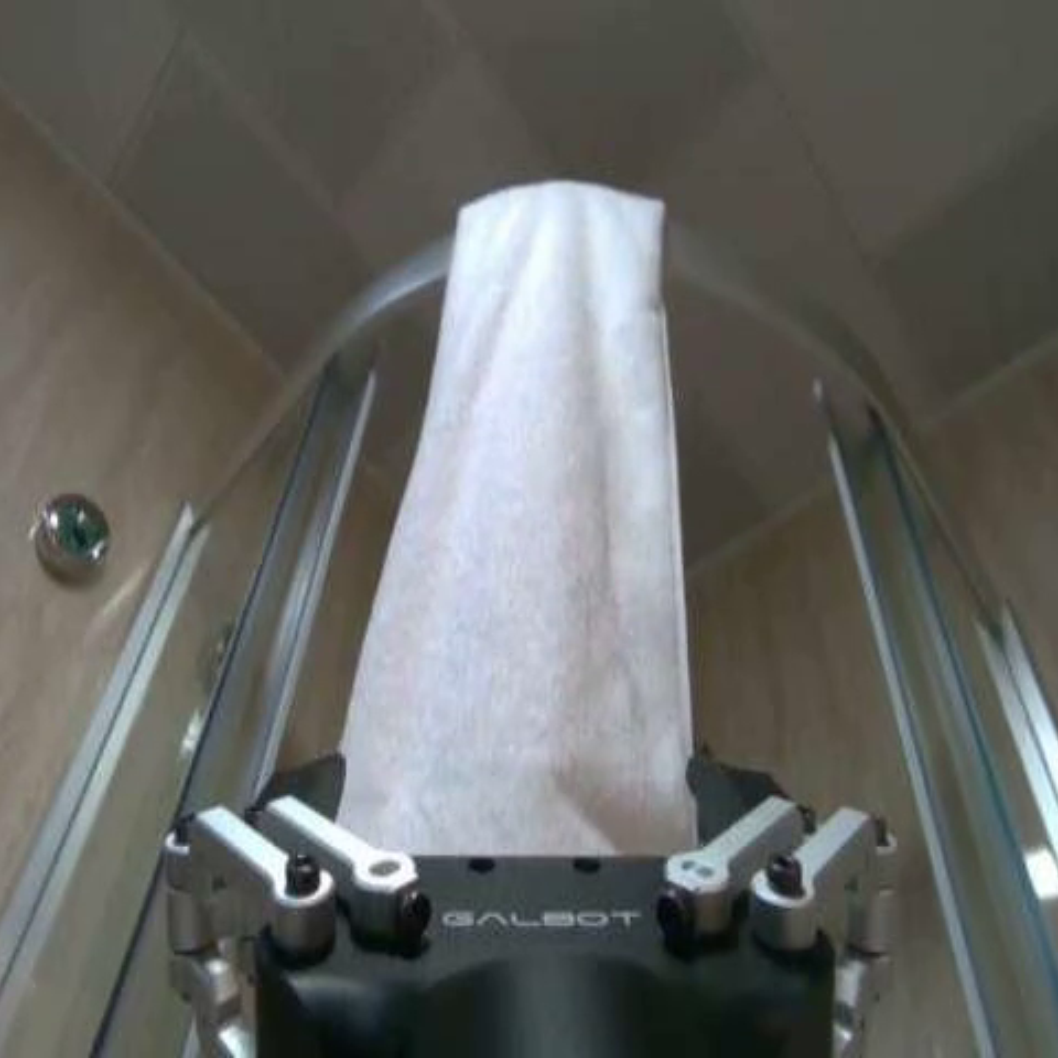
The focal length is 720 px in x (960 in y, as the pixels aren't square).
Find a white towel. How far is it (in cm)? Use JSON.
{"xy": [521, 715], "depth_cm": 34.3}
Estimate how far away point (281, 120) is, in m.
1.104
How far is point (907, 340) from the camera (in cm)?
114.8
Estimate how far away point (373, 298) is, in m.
0.873
